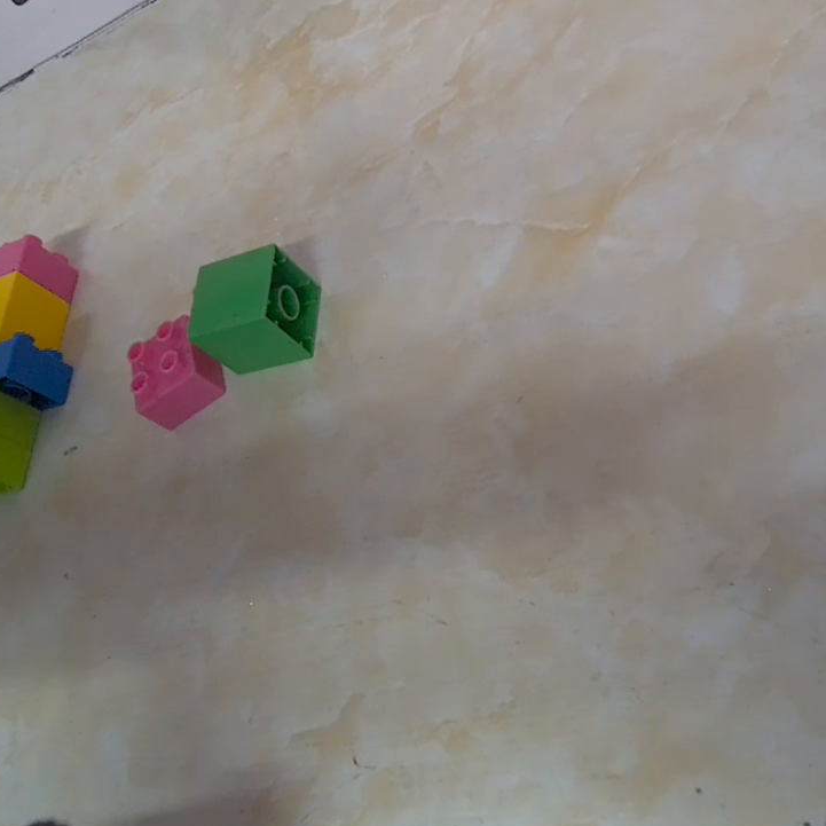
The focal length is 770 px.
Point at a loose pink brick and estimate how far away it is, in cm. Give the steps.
Position in the image: (175, 372)
Endpoints: (147, 340), (196, 413)
Apparent size = sqrt((196 - 147)^2 + (413 - 340)^2) = 88 px
Real size: about 3.7 cm
Depth = focal length * real size / apparent size = 770 * 3.7 / 88 = 32.4 cm
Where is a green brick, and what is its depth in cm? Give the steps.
Position in the image: (258, 308)
Endpoints: (190, 324), (319, 296)
Apparent size = sqrt((319 - 190)^2 + (324 - 296)^2) = 132 px
Real size: about 5.3 cm
Depth = focal length * real size / apparent size = 770 * 5.3 / 132 = 30.9 cm
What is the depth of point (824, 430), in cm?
21.2
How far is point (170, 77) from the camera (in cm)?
44.7
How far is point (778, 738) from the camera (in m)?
0.190
